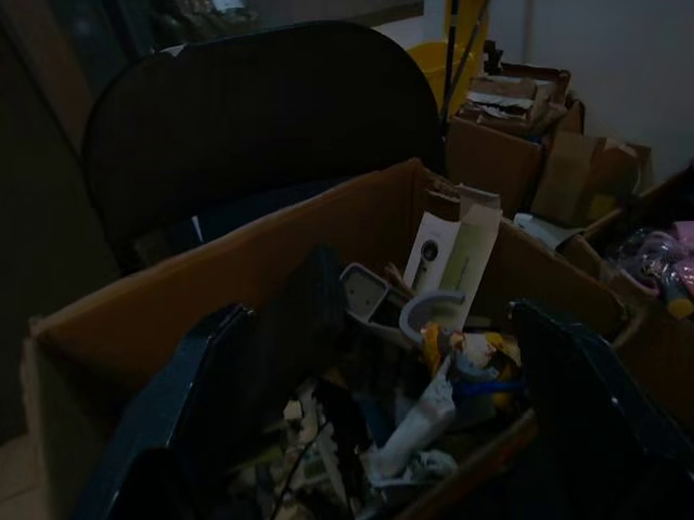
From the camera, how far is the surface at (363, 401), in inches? 17.0
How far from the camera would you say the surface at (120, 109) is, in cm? 46.0
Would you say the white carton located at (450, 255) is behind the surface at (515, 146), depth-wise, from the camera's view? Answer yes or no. no
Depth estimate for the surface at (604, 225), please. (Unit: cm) 79.5
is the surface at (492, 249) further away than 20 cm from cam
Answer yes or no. yes
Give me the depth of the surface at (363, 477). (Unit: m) 0.383
